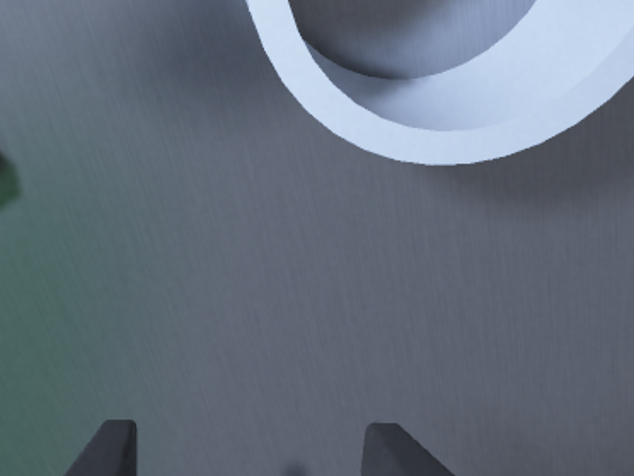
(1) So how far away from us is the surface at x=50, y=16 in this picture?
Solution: 0.199 meters.
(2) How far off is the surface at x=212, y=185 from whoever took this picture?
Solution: 0.224 meters.
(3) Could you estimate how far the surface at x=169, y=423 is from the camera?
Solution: 0.257 meters.
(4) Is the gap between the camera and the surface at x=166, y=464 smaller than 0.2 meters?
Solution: No.
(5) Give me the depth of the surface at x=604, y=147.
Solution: 0.237 meters.
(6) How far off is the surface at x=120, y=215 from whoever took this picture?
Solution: 0.224 meters.
